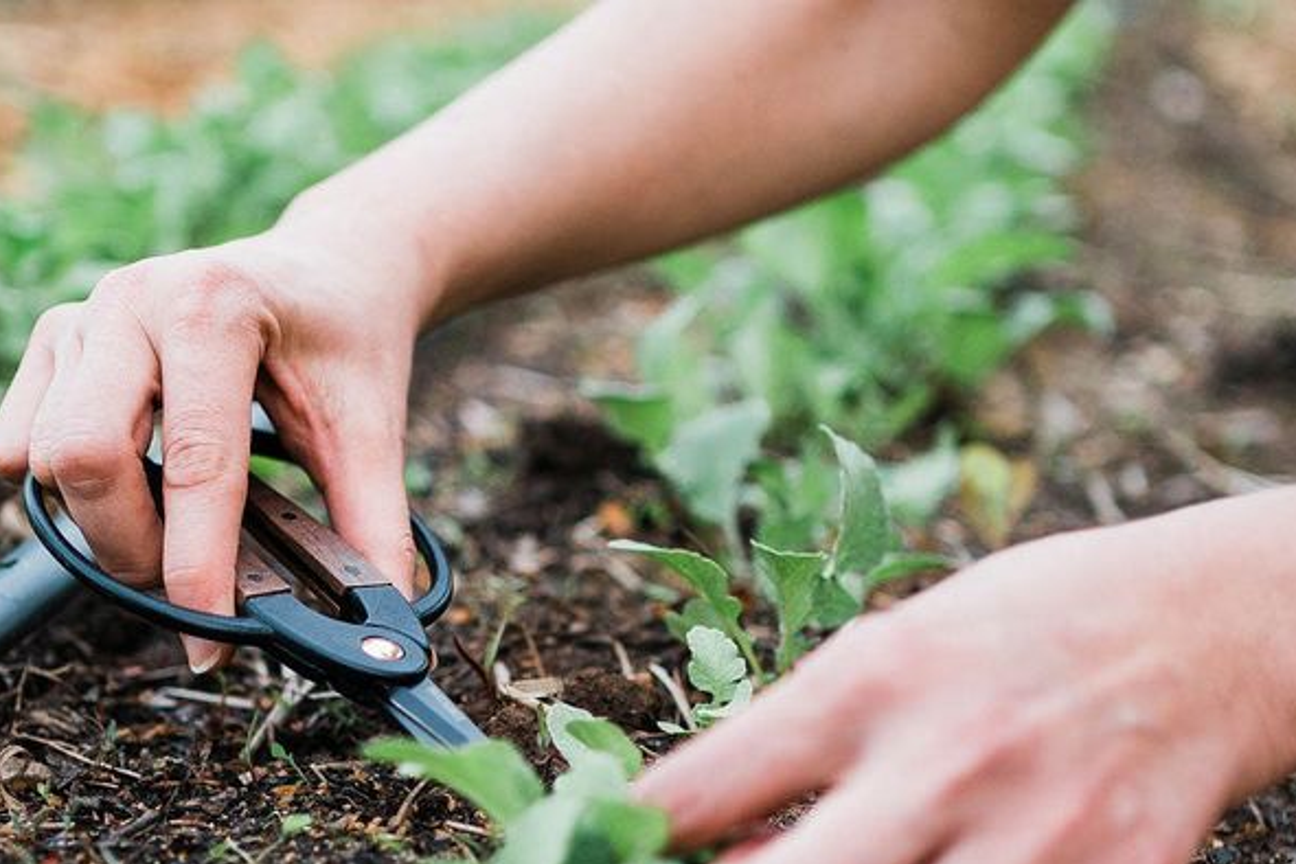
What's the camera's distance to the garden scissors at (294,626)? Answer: 64.8 cm
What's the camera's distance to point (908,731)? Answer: 55.9 cm
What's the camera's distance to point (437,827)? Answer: 67.5 cm
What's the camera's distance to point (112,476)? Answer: 64.0 cm
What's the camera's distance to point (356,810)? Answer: 68.5 cm
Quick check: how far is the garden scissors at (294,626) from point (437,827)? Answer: 6.9 cm
